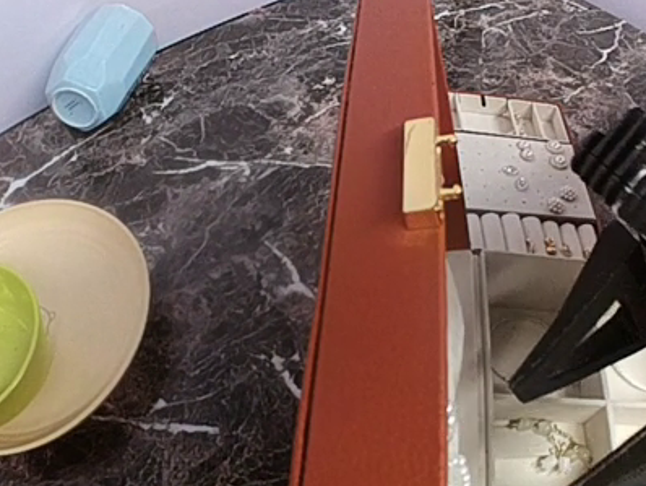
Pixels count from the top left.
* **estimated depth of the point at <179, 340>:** 35 centimetres
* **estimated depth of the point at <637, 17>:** 71 centimetres
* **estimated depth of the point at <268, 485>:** 29 centimetres
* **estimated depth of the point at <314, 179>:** 44 centimetres
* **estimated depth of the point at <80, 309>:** 36 centimetres
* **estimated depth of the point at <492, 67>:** 56 centimetres
